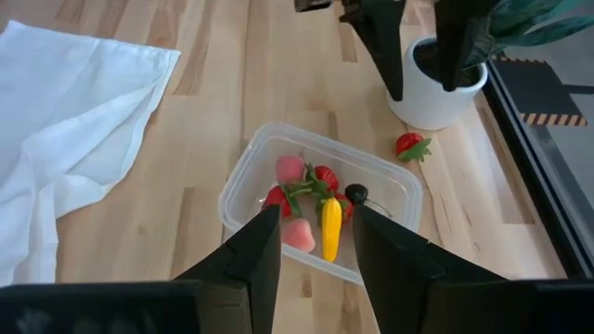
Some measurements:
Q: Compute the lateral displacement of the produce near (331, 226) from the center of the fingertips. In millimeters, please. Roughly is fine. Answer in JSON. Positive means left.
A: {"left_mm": -23}
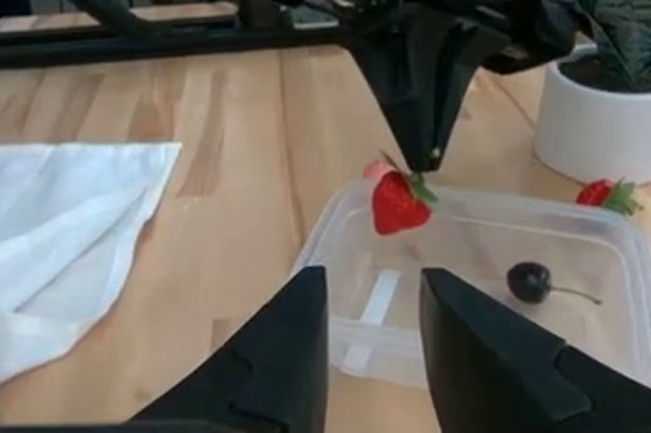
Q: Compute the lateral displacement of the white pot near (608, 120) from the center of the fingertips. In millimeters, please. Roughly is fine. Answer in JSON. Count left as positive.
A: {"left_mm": -183}
